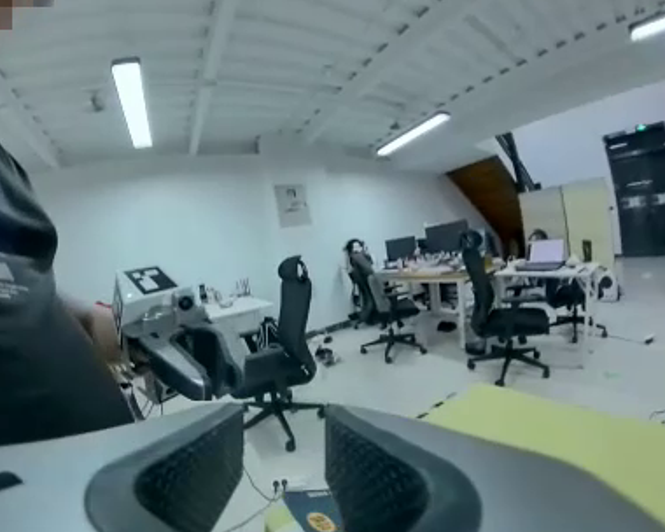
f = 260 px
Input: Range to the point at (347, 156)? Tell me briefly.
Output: The z-distance from the camera to the point at (347, 156) is 4244 mm.
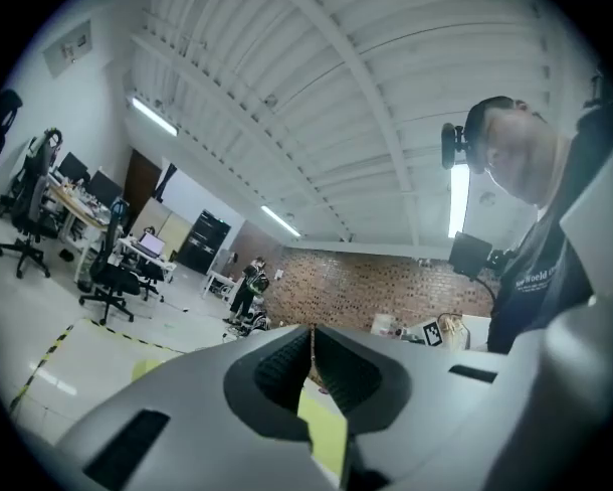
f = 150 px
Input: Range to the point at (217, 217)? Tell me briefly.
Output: The z-distance from the camera to the point at (217, 217) is 7615 mm.
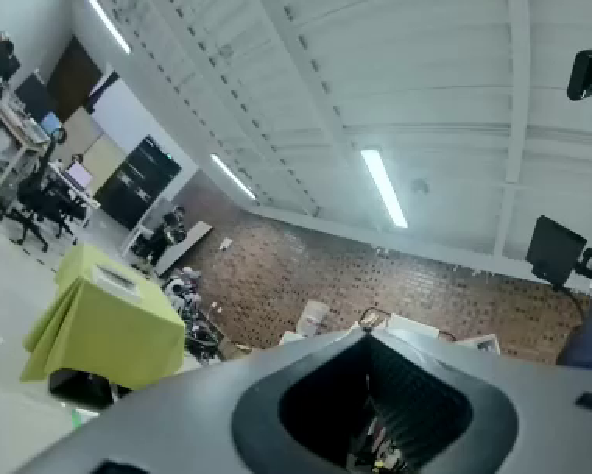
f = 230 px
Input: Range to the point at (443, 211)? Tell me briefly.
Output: The z-distance from the camera to the point at (443, 211) is 2509 mm.
